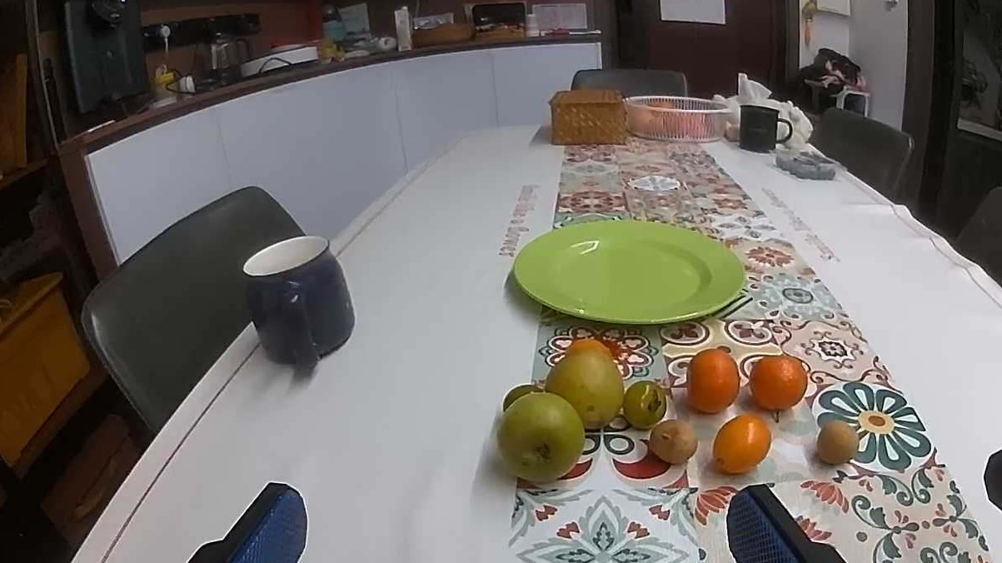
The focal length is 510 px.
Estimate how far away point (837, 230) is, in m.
0.58
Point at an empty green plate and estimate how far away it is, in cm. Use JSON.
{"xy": [628, 271], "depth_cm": 49.4}
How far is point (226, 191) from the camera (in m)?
1.05
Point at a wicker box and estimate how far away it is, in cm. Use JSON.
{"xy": [589, 117], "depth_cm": 99.2}
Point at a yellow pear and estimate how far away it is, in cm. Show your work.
Location: (586, 387)
Opposite edges: (563, 355), (620, 409)
Size in pixels = √((620 - 563)² + (409 - 355)²) = 79 px
Real size ≈ 4.8 cm
Distance = focal length × real size / size in pixels = 510 × 4.8 / 79 = 31.0 cm
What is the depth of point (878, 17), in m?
1.46
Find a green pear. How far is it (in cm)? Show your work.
Location: (540, 437)
Opposite edges: (540, 391), (540, 484)
Size in pixels = 484 - 391 = 93 px
Real size ≈ 5.1 cm
Distance = focal length × real size / size in pixels = 510 × 5.1 / 93 = 28.0 cm
